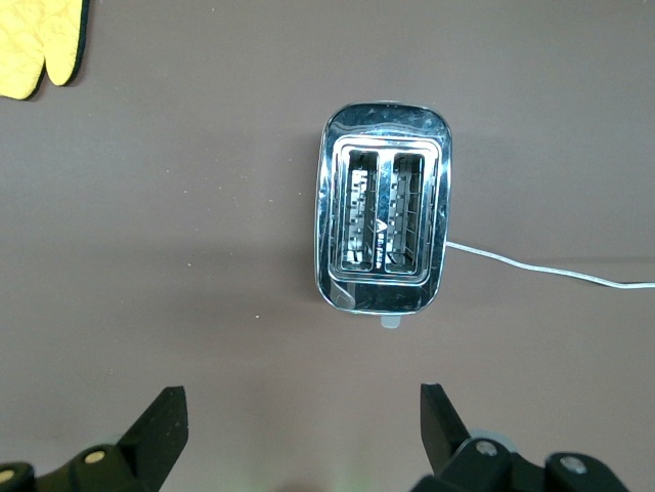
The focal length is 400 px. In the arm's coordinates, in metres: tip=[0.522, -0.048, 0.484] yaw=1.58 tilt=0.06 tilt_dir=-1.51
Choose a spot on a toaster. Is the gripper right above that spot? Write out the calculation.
Toaster: pixel (385, 220)
Going straight down, the gripper lands at: (334, 266)
Offset right in the picture ≈ 0.059 m
Offset up in the picture ≈ 0.053 m
Picture right, in the arm's axes = (cos(yaw), sin(yaw)) = (cos(1.58), sin(1.58)) = (-0.009, 1.000)
Picture up, in the arm's axes = (-sin(yaw), cos(yaw)) = (-1.000, -0.009)
Move = offset right × picture right + offset up × picture up = 0.059 × (-0.009, 1.000) + 0.053 × (-1.000, -0.009) = (-0.054, 0.059) m
Target = tip + move = (0.522, -0.048) + (-0.054, 0.059) = (0.468, 0.011) m
Distance to move = √((-0.054)² + 0.059²) = 0.080 m
Lined up (within 0.02 m)? 0.080 ≥ 0.02, so no
